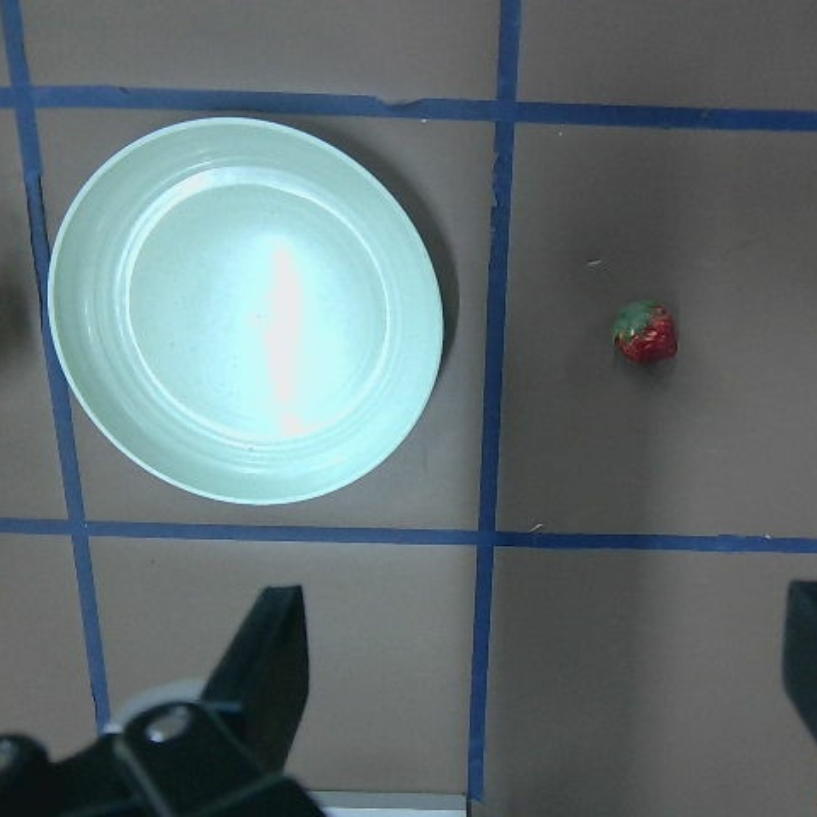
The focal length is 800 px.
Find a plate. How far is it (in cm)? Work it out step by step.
Position in the image: (245, 307)
Endpoints: (99, 167), (388, 456)
Span in pixels = √((388 - 99)² + (456 - 167)²) = 409 px
Actual span ≈ 19.9 cm
Distance from the camera = focal length × actual span / span in pixels = 800 × 19.9 / 409 = 38.9 cm
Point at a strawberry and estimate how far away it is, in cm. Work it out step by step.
Position in the image: (647, 332)
Endpoints: (612, 338), (674, 327)
Span in pixels = √((674 - 612)² + (338 - 327)²) = 63 px
Actual span ≈ 3.2 cm
Distance from the camera = focal length × actual span / span in pixels = 800 × 3.2 / 63 = 40.6 cm
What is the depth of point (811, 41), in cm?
38.9
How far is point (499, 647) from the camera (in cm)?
49.6
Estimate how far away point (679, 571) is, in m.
0.48
